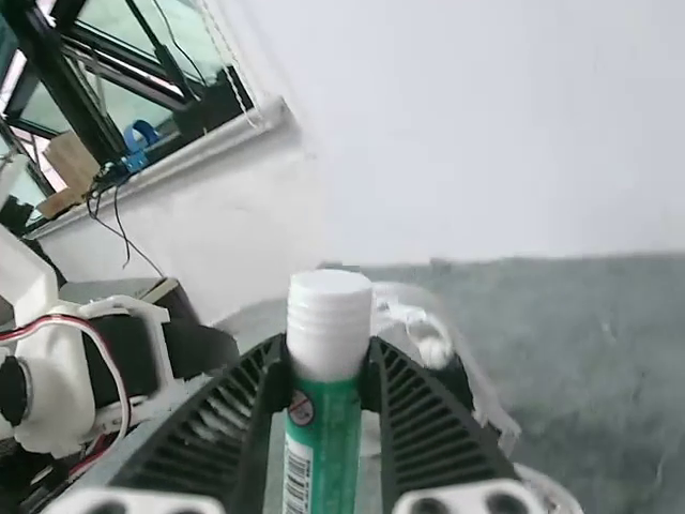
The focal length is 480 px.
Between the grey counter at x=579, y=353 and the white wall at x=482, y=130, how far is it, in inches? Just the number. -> 9.3
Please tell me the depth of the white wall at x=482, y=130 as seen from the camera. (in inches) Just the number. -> 19.6
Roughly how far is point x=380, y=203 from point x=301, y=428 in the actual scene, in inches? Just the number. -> 21.3
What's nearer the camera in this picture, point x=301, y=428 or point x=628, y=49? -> point x=301, y=428
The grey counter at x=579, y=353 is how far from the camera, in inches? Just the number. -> 16.9
